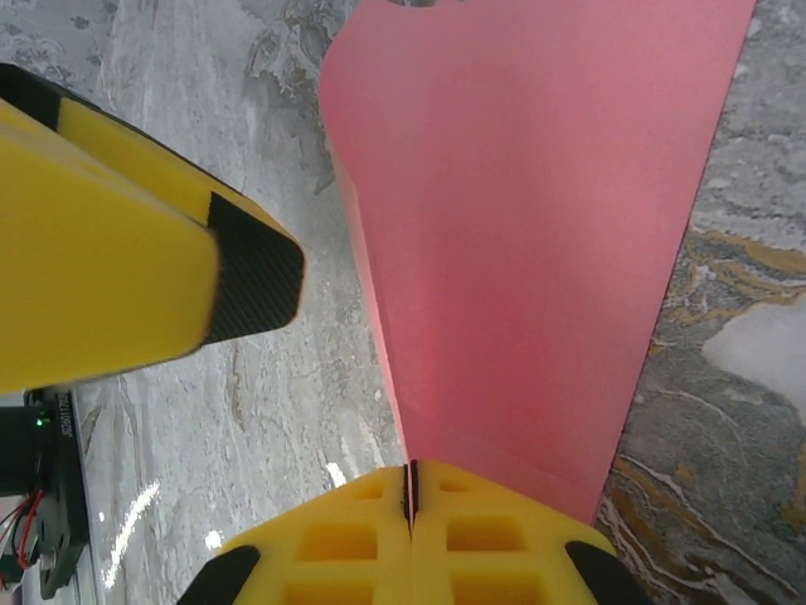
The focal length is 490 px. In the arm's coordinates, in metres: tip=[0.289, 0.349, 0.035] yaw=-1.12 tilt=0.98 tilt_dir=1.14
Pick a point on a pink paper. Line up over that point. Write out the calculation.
Pink paper: pixel (522, 141)
Where the gripper would land: (469, 481)
Gap right in the image ~ 0.022 m
Gap up in the image ~ 0.071 m
Image right, in the arm's axes = (cos(yaw), sin(yaw)) = (cos(-1.12), sin(-1.12)) = (0.436, -0.900)
Image up, in the arm's axes = (-sin(yaw), cos(yaw)) = (0.900, 0.436)
Move = gap right * image right + gap up * image up = 0.022 * (0.436, -0.900) + 0.071 * (0.900, 0.436) = (0.073, 0.011) m
New position = tip + move = (0.289, 0.349) + (0.073, 0.011) = (0.362, 0.360) m
Distance to move = sqrt(0.073**2 + 0.011**2) = 0.074 m
Lined up to begin with (within 0.02 m)? 0.074 >= 0.02, so no
